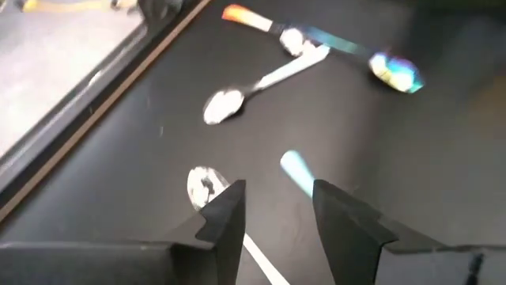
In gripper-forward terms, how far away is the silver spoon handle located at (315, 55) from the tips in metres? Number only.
0.247
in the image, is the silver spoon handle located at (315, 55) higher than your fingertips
yes
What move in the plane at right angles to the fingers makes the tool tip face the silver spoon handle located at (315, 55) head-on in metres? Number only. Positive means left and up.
-0.065, 0.051
